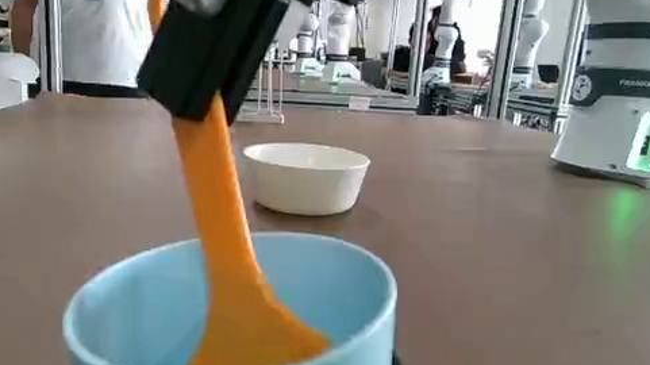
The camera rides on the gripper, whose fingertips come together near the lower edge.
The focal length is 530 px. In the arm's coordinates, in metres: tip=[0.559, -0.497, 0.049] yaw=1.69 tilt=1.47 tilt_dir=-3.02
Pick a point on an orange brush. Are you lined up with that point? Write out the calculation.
Orange brush: pixel (226, 245)
Going straight down, the gripper lands at: (252, 353)
Error right in the image ≈ -0.007 m
Error up in the image ≈ -0.017 m (as if seen from straight overhead; perspective puts the point's pixel above the landing spot)
Image right, in the arm's axes = (cos(yaw), sin(yaw)) = (cos(1.69), sin(1.69)) = (-0.119, 0.993)
Image up, in the arm's axes = (-sin(yaw), cos(yaw)) = (-0.993, -0.119)
Move = error right · image right + error up · image up = -0.007 · (-0.119, 0.993) + (-0.017) · (-0.993, -0.119) = (0.018, -0.005) m
New position = tip + move = (0.559, -0.497) + (0.018, -0.005) = (0.577, -0.502) m
Distance to move = √(0.018² + (-0.005)²) = 0.019 m
Lined up (within 0.02 m)? 0.019 < 0.02, so yes
